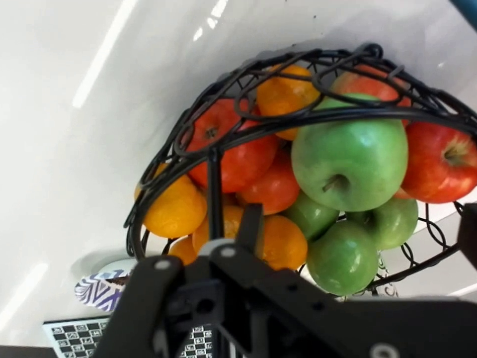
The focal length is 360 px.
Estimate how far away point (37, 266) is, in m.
0.484
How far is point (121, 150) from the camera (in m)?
0.332
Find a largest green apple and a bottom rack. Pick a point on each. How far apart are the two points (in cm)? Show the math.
Largest green apple: pixel (350, 158), depth ≈ 19.9 cm
Bottom rack: pixel (289, 121), depth ≈ 18.8 cm
Difference in the image plane ≈ 3.8 cm
Depth difference = 19.9 − 18.8 = 1.1 cm
Straight-line distance = √(difference in the image plane² + depth difference²) = √(3.8² + 1.1²) = 4.0 cm
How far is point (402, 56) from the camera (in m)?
0.288
